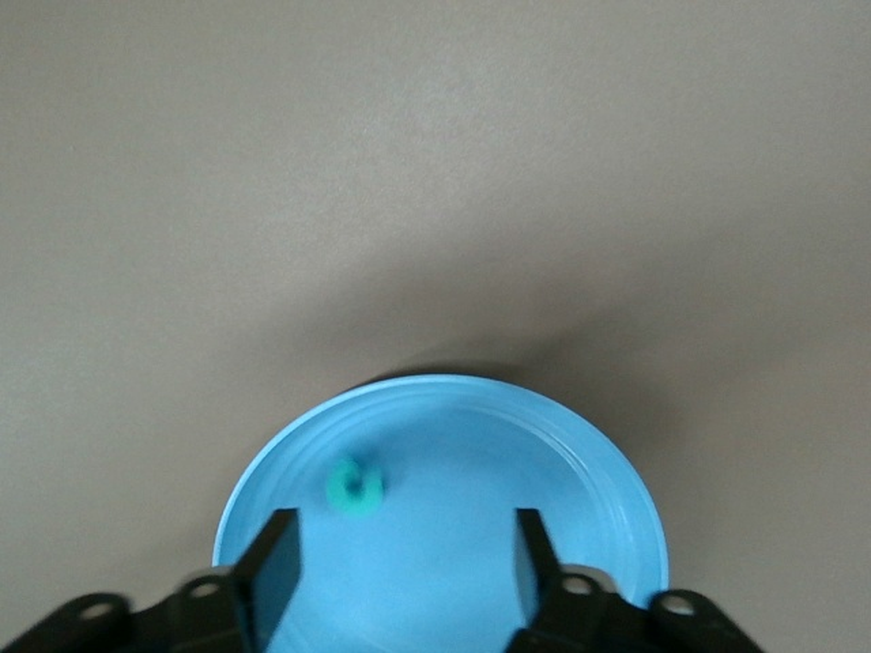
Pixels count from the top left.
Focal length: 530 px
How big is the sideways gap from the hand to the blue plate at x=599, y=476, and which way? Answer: The lateral move that lines the hand up with the blue plate at x=599, y=476 is 8 cm right.
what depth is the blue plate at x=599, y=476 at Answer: The distance between the lens and the blue plate at x=599, y=476 is 23 cm.
